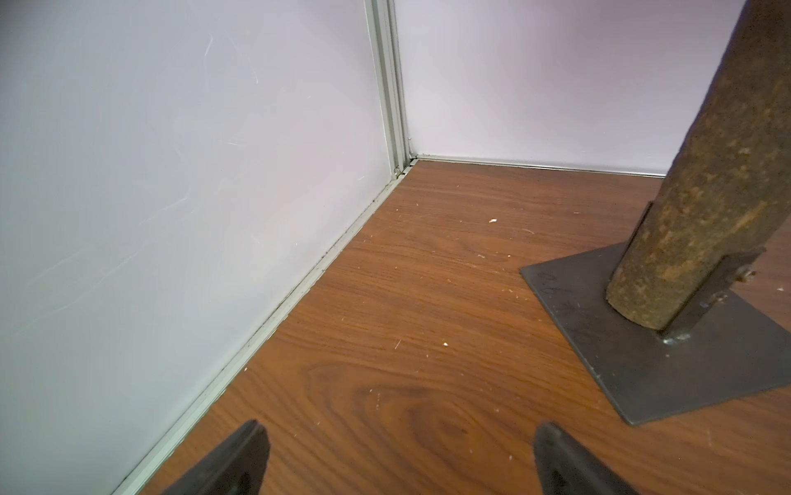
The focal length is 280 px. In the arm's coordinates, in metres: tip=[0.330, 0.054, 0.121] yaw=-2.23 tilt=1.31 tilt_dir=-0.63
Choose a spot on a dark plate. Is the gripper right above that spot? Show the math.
Dark plate: at (685, 364)
Going straight down, the gripper lands: below the image
Offset right in the image ≈ 0.194 m
Offset up in the image ≈ 0.065 m
Image right, in the arm's axes = (cos(yaw), sin(yaw)) = (cos(-2.23), sin(-2.23)) = (-0.612, -0.790)
Image up, in the arm's axes = (-sin(yaw), cos(yaw)) = (0.790, -0.612)
Move = offset right × image right + offset up × image up = 0.194 × (-0.612, -0.790) + 0.065 × (0.790, -0.612) = (-0.067, -0.193) m
Goal = tip + move = (0.330, 0.054) + (-0.067, -0.193) = (0.263, -0.139) m
Distance to move = √((-0.067)² + (-0.193)²) = 0.204 m
Lined up (within 0.02 m)? 0.204 ≥ 0.02, so no
